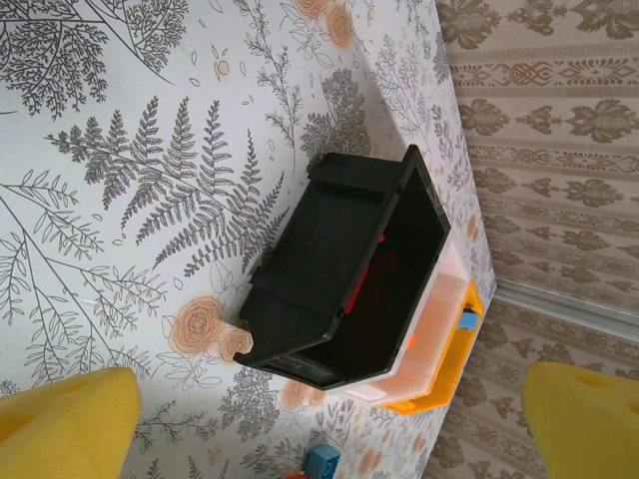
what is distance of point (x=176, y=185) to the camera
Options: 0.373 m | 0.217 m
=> 0.217 m
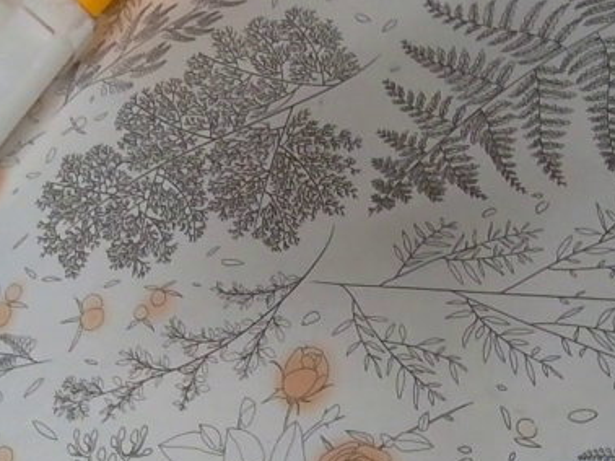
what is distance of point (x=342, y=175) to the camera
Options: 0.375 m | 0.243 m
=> 0.243 m
